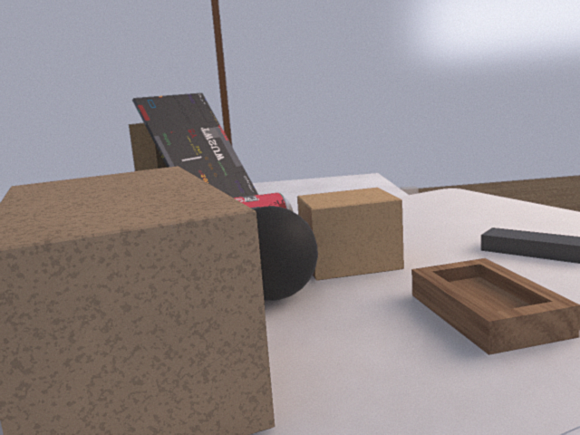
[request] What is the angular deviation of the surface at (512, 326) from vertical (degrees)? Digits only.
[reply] 0
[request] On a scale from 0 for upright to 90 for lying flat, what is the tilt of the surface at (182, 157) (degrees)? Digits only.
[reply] 35
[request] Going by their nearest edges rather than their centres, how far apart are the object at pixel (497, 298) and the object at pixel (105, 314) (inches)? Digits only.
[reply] 4.2
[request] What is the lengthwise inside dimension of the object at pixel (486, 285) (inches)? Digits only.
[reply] 2.5
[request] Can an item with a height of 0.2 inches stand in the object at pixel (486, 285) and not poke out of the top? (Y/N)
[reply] Y.
